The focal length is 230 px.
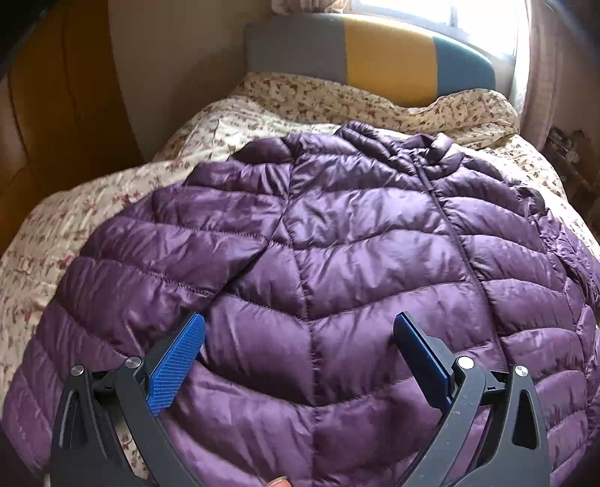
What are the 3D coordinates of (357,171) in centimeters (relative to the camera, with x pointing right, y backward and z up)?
(5.8, -22.4, 8.1)

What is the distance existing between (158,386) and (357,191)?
0.21 metres

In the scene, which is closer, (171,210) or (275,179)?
(171,210)

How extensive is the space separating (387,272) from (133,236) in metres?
0.19

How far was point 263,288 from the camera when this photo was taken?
13.8 centimetres

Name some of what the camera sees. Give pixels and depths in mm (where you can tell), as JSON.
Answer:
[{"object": "purple puffer jacket", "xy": [338, 232], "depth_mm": 174}, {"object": "floral quilt", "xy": [62, 221]}, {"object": "headboard", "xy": [375, 56]}]

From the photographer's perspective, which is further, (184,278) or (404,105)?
(404,105)

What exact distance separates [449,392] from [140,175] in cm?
41.7

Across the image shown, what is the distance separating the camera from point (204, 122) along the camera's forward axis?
0.48m

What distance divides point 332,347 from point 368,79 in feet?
2.96

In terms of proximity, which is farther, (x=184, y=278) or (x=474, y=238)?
(x=474, y=238)

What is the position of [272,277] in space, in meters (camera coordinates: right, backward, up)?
(-0.017, -0.142, -0.017)

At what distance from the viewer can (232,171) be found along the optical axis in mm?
207

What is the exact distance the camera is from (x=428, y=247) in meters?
0.17

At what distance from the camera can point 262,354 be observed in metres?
0.11

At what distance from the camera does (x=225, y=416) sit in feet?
0.28

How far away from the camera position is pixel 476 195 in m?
0.22

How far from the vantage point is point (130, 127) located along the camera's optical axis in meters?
1.09
